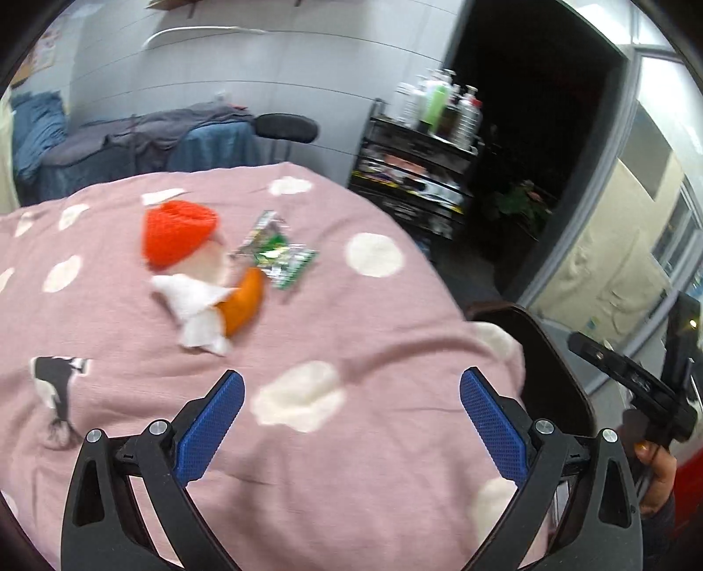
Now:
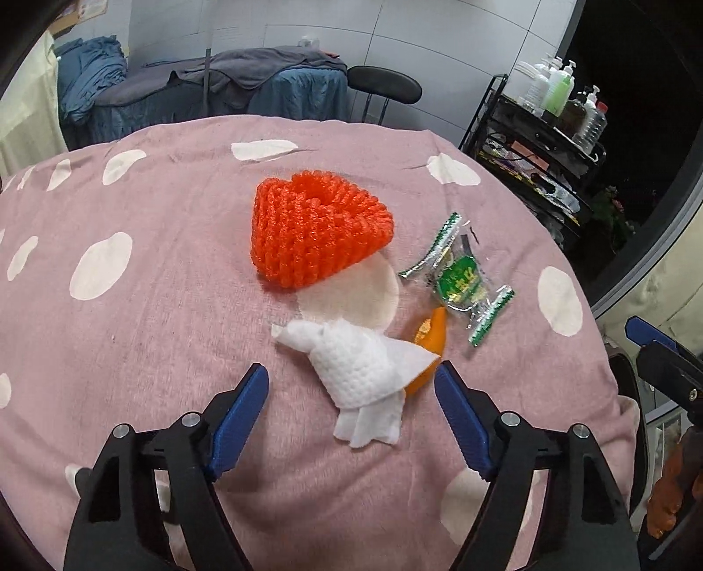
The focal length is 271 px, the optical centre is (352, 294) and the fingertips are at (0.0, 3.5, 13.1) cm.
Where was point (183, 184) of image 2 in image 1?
[112, 223]
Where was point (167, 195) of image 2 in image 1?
[102, 231]
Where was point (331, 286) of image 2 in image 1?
[185, 264]
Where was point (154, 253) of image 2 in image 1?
[93, 263]
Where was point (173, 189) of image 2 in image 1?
[106, 227]
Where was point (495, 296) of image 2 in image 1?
[297, 257]
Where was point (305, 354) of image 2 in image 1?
[160, 293]
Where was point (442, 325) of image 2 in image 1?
[253, 279]
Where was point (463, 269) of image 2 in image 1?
[273, 244]
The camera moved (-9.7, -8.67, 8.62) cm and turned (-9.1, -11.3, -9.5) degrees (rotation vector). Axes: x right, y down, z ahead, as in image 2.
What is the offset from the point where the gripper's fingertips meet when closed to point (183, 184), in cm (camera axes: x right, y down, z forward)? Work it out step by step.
In image 1: (112, 223)
Lens distortion: too large to triangulate
Depth by eye ≈ 19.4 cm
Right of the camera ≈ -15.3 cm
Down from the camera ≈ -9.9 cm
Offset = (right, down, depth) − fingertips = (-15.3, -9.9, 19.4) − (0.0, 3.5, 13.1) = (-15.3, -13.4, 6.3) cm
Between the fingers? no
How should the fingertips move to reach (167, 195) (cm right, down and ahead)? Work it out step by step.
In image 1: (102, 231)
Lens distortion: too large to triangulate
Depth by eye ≈ 18.6 cm
Right of the camera ≈ -16.4 cm
Down from the camera ≈ -8.8 cm
Offset = (right, down, depth) − fingertips = (-16.4, -8.8, 18.6) − (0.0, 3.5, 13.1) = (-16.4, -12.3, 5.5) cm
Between the fingers? no
